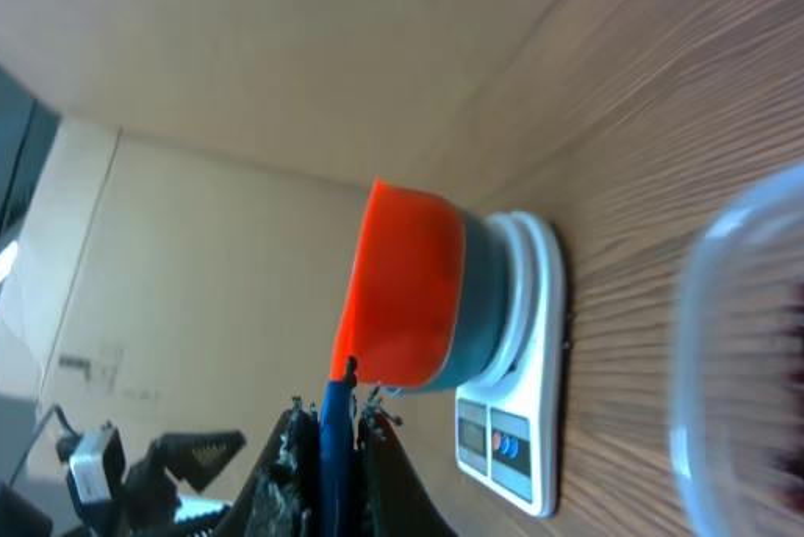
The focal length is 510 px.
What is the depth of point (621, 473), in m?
0.280
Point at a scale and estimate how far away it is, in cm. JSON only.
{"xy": [506, 401], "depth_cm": 38.3}
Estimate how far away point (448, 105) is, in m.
0.729
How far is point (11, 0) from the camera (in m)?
0.662
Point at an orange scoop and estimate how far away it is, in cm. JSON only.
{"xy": [398, 318], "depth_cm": 32.7}
